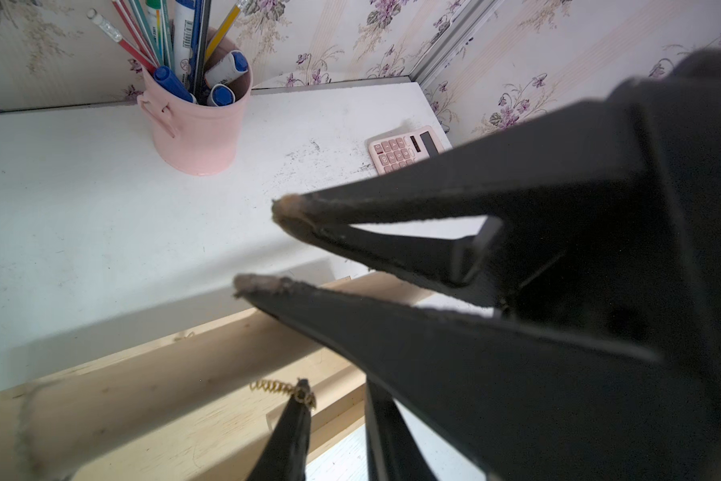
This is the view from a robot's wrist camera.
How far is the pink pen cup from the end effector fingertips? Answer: 26.2 cm
